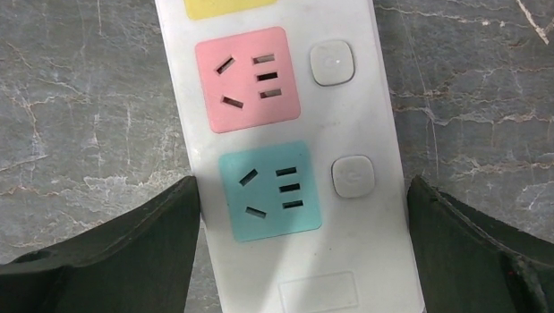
**Is it the case that point column 20, row 70 lies farther from the camera than point column 383, row 224? Answer yes or no.**
yes

**Is point column 474, row 206 or is point column 451, row 302 the farther one from the camera?**
point column 474, row 206

**Point column 410, row 136 is less than 0.2m from camera, true? Answer yes or no.**
yes

**Do you think point column 91, row 67 or point column 439, row 222 is closer to the camera?**
point column 439, row 222

